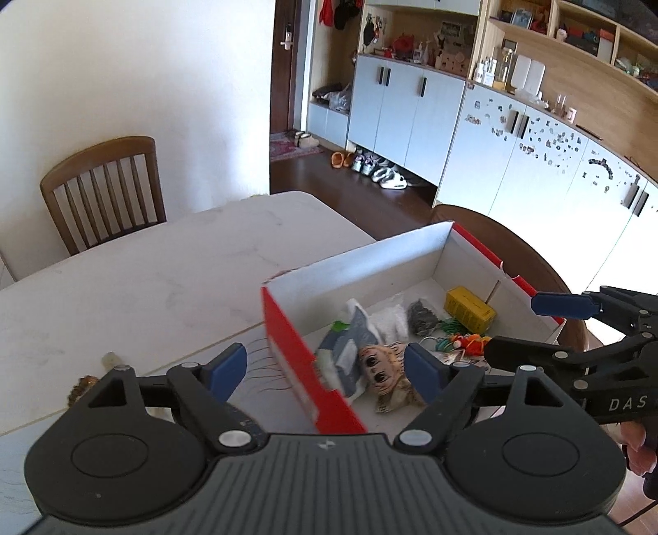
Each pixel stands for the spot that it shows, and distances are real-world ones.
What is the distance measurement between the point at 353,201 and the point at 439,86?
40.22 inches

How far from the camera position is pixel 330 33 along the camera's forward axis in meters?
2.274

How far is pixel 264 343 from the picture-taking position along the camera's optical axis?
0.359m

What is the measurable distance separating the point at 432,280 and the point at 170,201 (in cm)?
110.3

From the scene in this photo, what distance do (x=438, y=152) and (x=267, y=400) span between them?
201.8 centimetres

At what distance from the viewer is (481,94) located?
1.436 m

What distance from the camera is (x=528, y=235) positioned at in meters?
1.572

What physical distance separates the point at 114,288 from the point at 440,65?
7.531ft

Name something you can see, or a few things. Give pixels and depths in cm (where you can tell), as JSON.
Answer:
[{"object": "blue-grey packet", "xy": [350, 342], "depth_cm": 29.0}, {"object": "small cylinder", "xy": [110, 359]}, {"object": "yellow block", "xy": [469, 309], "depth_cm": 37.3}, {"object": "orange toy", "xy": [467, 342], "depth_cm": 31.6}, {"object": "white table", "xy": [143, 280], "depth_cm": 40.7}, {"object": "cartoon-face plush keychain", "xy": [381, 362], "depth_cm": 29.3}]

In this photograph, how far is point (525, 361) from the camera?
133mm

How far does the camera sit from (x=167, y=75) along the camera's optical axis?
0.813 metres

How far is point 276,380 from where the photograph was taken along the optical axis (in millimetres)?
325

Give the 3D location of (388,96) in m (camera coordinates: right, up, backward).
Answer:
(0.467, 1.321, -1.976)

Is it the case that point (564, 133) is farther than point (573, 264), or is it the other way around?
point (573, 264)

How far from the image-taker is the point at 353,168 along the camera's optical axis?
2.462m

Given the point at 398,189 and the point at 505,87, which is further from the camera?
the point at 398,189

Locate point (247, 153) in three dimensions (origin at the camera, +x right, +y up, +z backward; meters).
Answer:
(-0.341, 0.527, -1.242)
